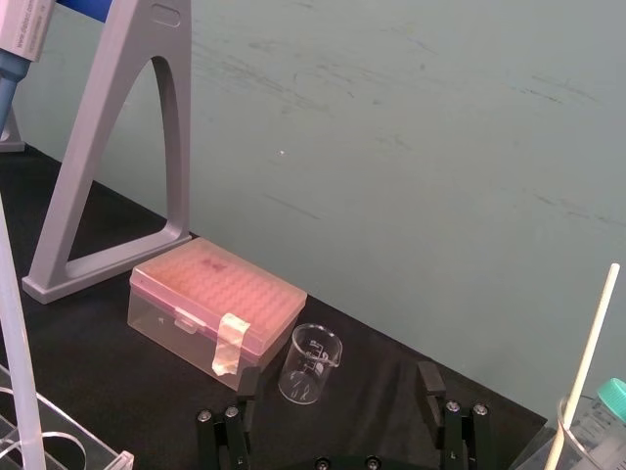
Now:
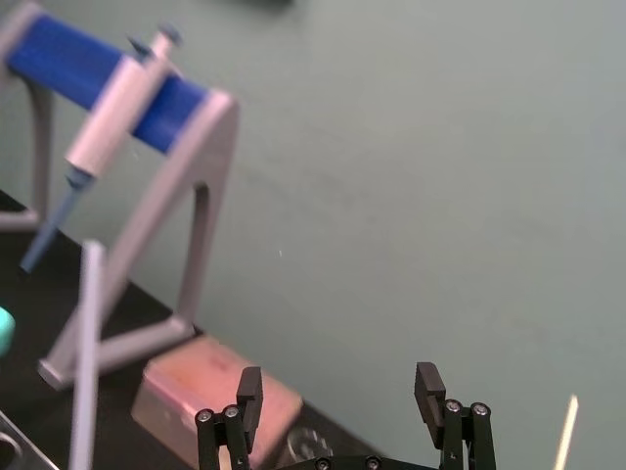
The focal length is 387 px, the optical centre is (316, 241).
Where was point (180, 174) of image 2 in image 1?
[125, 42]
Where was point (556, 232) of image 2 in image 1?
[593, 92]
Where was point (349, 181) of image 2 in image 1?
[349, 59]
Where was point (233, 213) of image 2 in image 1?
[225, 114]
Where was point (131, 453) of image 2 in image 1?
[130, 360]
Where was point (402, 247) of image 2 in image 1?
[413, 130]
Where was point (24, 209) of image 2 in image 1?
out of view
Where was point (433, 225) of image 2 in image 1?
[448, 101]
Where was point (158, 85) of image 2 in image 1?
out of view
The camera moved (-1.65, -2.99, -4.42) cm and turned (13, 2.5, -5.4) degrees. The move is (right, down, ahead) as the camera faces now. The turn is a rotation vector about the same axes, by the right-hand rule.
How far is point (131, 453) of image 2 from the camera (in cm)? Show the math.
Match in image 1: (130, 360)
Lens distortion: small
Without the rotation = (130, 360) rotated by (-13, -2.5, 5.4) degrees = (72, 447)
Shift in x = 72 - 131 = -59 px
Pixels from centre = 72 - 316 = -244 px
Depth = (focal length * move right - pixels from centre * move ahead) / shift = (387 * (-1.65) - (-244) * (-4.42)) / (-59) = (-638.55 - 1078.48) / (-59) = -1717.03 / (-59) = 29.1 cm
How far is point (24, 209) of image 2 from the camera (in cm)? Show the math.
Match in image 1: out of view, so can't triangulate
Estimated depth ≈ 57.0 cm
